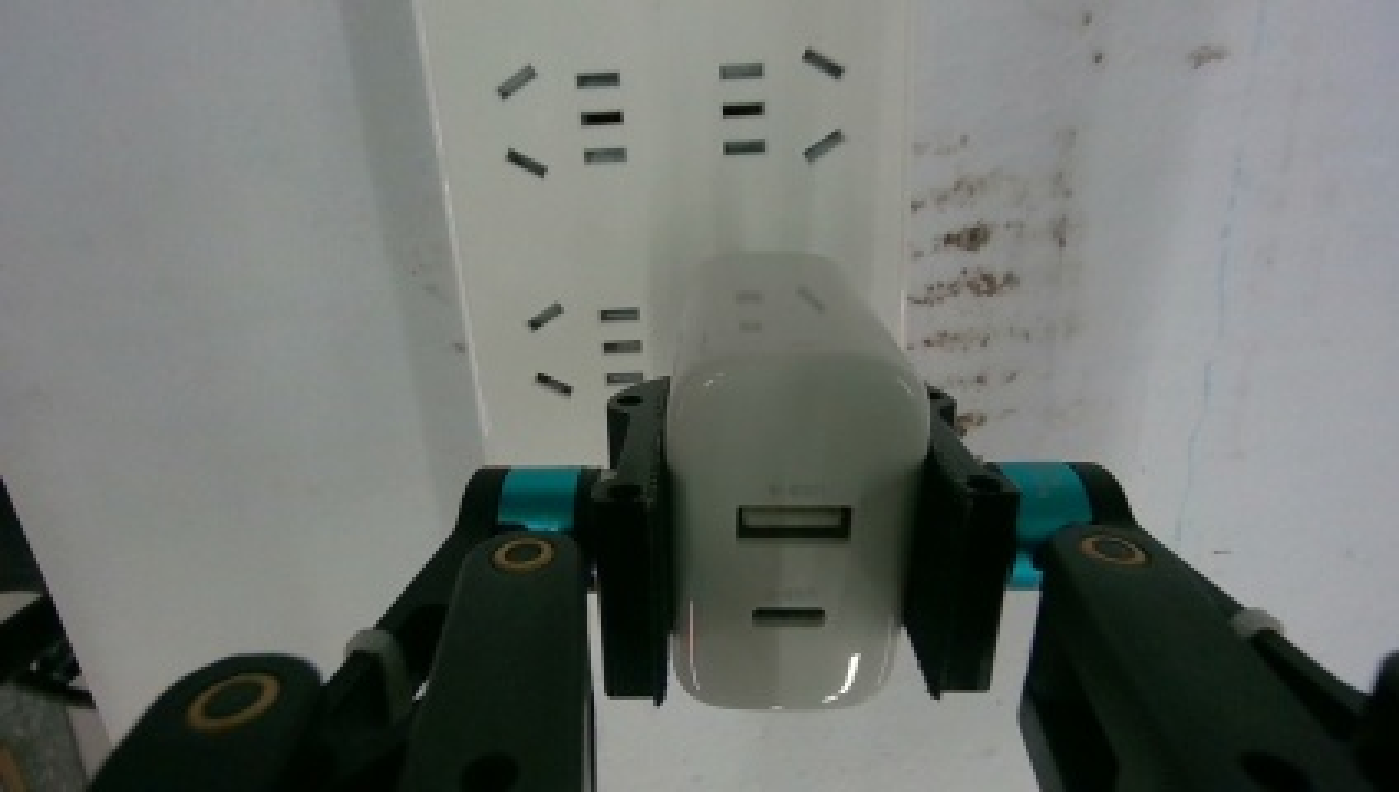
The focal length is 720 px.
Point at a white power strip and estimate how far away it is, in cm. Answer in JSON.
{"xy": [671, 133], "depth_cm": 12.8}
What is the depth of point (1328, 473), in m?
0.182
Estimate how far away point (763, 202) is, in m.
0.132
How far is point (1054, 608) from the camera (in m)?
0.071
